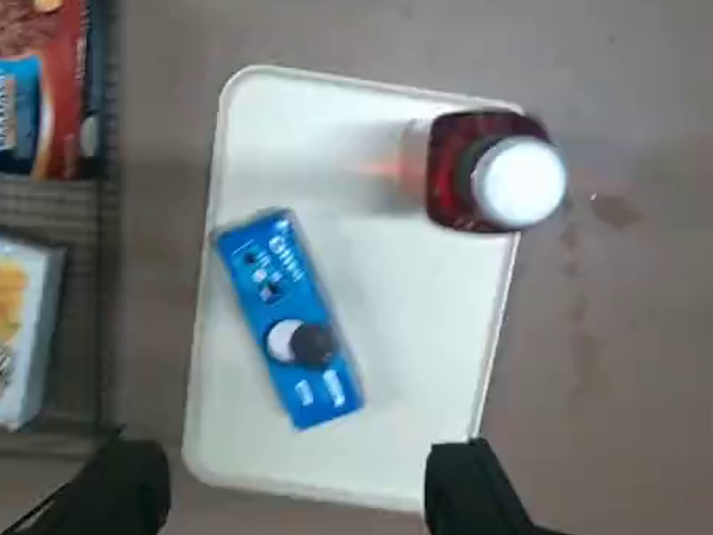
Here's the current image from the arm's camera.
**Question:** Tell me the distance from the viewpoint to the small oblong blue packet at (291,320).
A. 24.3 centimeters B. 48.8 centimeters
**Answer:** B. 48.8 centimeters

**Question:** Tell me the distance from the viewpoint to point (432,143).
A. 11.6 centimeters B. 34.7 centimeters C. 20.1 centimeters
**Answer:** B. 34.7 centimeters

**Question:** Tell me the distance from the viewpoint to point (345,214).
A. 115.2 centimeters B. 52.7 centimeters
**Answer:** B. 52.7 centimeters

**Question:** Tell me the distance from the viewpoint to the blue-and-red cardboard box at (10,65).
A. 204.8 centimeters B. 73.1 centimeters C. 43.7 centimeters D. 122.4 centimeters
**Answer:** C. 43.7 centimeters

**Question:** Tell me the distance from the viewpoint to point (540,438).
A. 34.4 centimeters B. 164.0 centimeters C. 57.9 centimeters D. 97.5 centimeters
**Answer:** C. 57.9 centimeters

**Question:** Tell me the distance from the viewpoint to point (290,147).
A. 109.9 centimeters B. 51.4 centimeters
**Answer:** B. 51.4 centimeters

